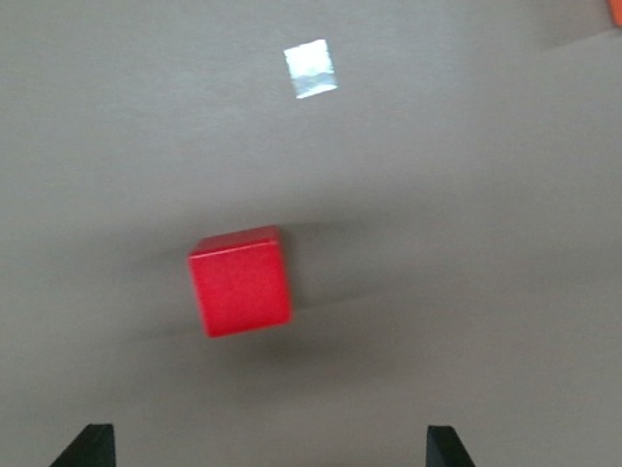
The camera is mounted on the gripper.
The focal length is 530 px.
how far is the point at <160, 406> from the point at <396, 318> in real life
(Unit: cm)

16.6 cm

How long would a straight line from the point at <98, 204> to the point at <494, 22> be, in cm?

26.6 cm

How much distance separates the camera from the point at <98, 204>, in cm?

32.3 cm

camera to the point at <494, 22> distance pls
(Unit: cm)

32.2 cm

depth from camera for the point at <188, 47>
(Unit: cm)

31.2 cm

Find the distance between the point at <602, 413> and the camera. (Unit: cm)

37.0 cm

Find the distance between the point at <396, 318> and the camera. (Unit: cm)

34.8 cm

